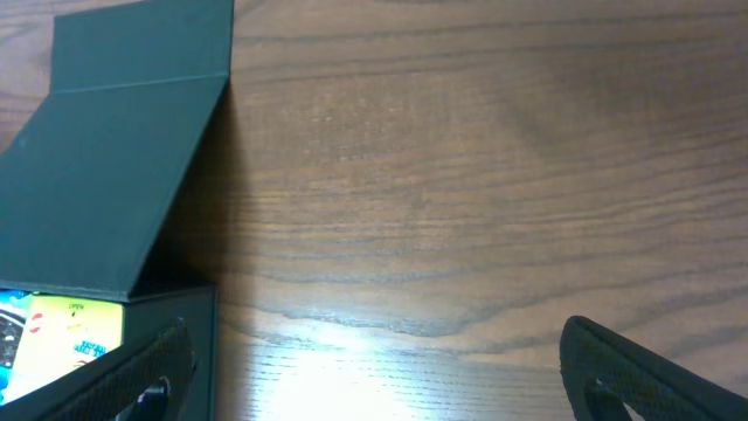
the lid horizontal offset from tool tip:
Left by 21 centimetres.
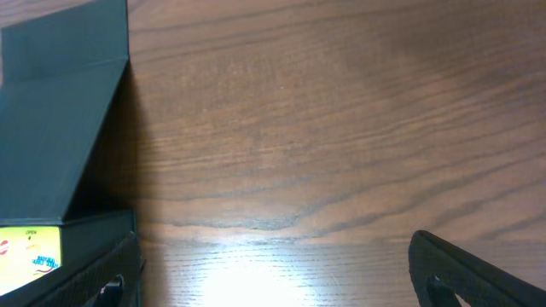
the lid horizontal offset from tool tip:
Left by 25 centimetres.
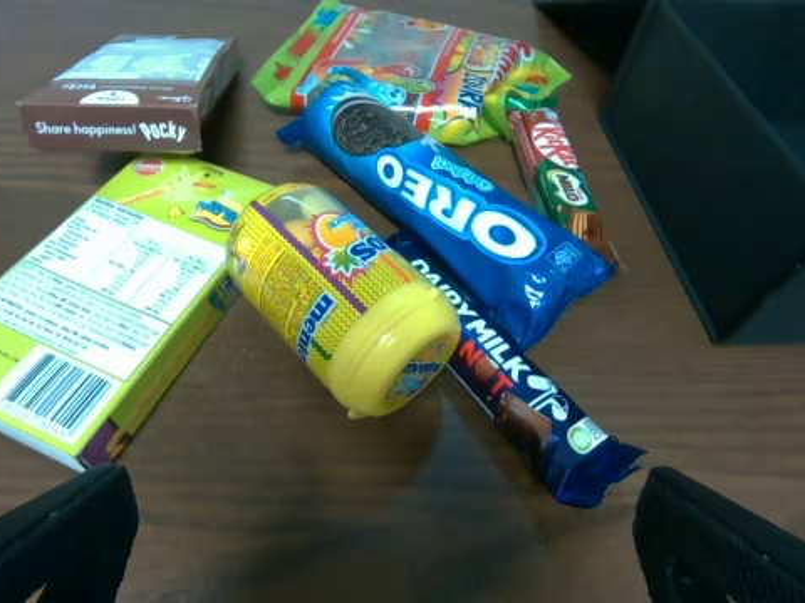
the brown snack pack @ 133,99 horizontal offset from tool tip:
Left by 11 centimetres.
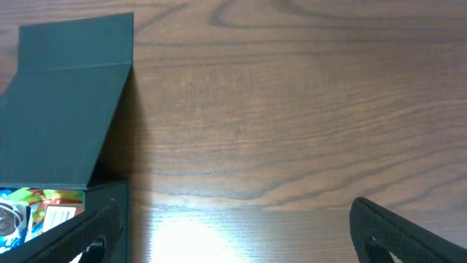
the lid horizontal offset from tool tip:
Left by 24 centimetres.
